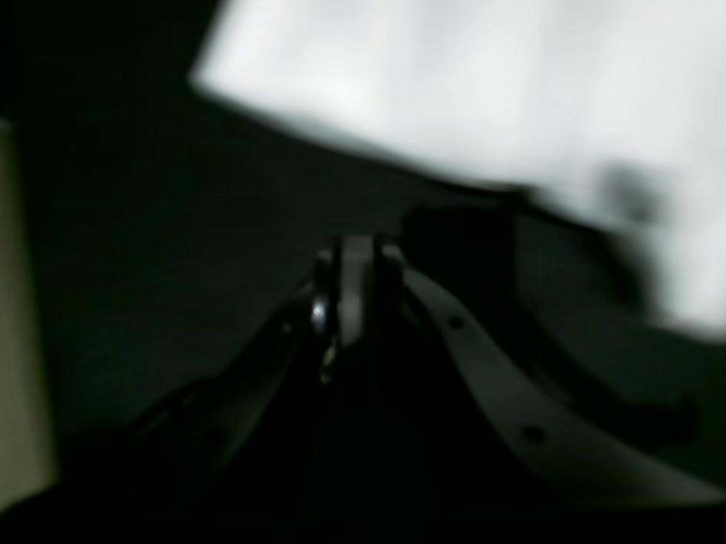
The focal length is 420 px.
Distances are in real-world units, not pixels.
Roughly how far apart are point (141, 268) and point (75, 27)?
112mm

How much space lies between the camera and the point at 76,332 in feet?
0.50

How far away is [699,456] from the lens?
0.424 feet

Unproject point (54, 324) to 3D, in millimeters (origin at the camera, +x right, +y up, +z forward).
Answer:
(-114, -19, 154)

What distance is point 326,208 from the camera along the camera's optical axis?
15.3 cm

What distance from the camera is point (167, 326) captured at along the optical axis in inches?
5.91

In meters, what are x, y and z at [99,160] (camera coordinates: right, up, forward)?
(-0.104, 0.044, 0.164)

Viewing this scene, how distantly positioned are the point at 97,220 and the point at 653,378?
206mm

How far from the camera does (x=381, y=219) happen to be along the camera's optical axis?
0.495 feet

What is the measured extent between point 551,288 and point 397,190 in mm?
64

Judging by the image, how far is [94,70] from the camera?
0.17m

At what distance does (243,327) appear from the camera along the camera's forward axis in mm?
148

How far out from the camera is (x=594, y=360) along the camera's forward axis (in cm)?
13.7

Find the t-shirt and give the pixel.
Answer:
(526, 97)

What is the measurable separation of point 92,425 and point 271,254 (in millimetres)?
86
